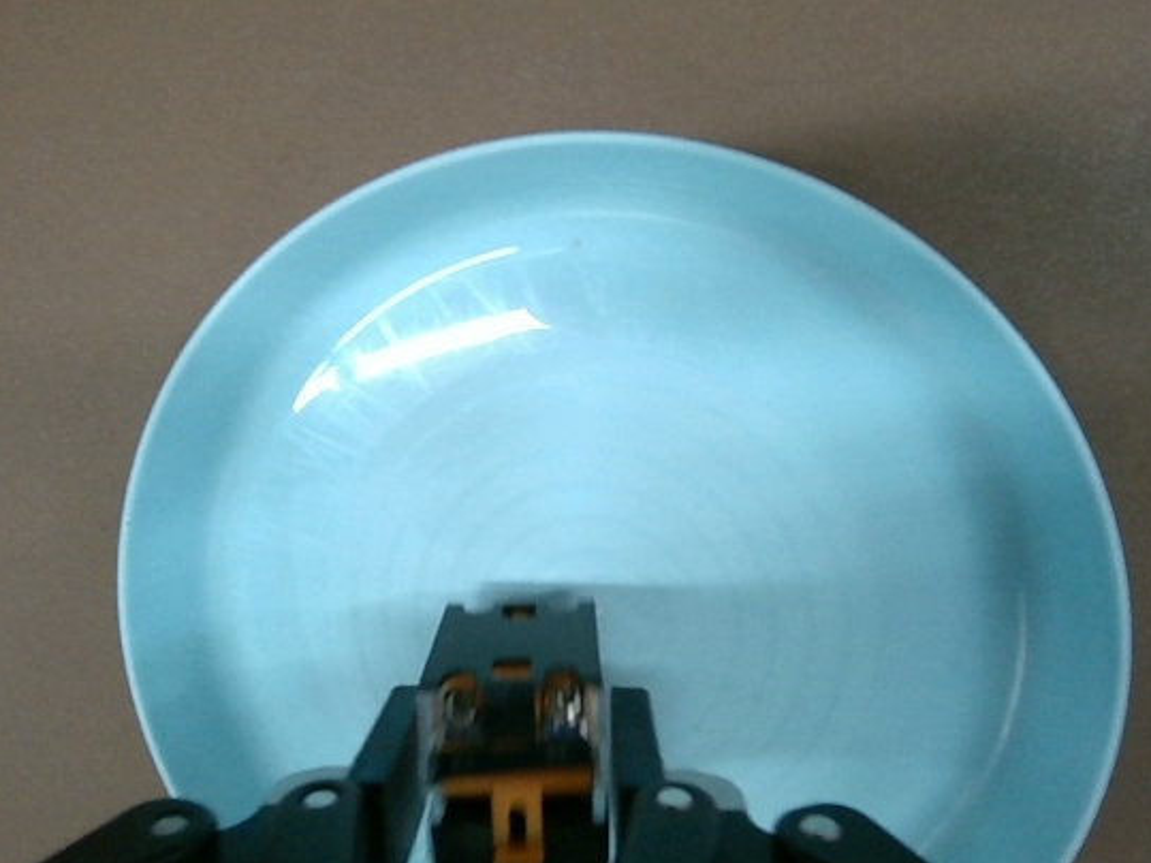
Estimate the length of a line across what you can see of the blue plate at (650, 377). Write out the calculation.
True size: about 17.2 cm
Edges: (144, 440), (1123, 567)
Size in pixels = sqrt((1123 - 144)^2 + (567 - 440)^2) = 987 px
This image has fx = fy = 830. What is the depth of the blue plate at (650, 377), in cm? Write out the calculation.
Depth = focal length * true size / size in pixels = 830 * 17.2 / 987 = 14.5 cm
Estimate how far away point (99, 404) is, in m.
0.18
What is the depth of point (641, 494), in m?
0.16
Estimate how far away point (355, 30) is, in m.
0.15
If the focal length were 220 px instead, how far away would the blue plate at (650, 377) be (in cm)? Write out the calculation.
Depth = focal length * true size / size in pixels = 220 * 17.2 / 987 = 3.8 cm
